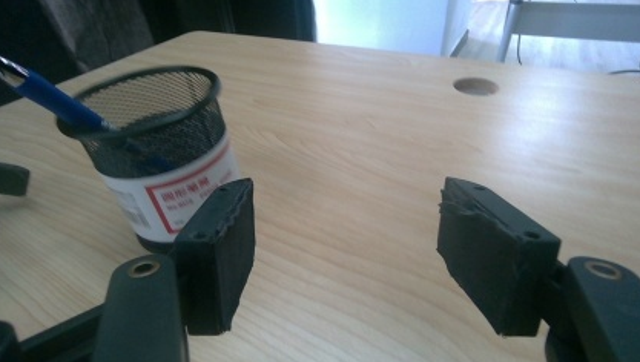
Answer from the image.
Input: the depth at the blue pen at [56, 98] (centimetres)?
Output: Maybe 16 centimetres.
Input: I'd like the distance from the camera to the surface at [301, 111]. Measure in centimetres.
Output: The surface at [301, 111] sits about 37 centimetres away.
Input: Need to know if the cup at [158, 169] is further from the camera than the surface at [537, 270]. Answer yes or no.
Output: Yes.
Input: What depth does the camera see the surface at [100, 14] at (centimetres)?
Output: About 113 centimetres.
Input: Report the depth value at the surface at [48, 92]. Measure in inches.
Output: It's 6 inches away.
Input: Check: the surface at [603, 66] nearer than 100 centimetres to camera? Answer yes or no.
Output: No.
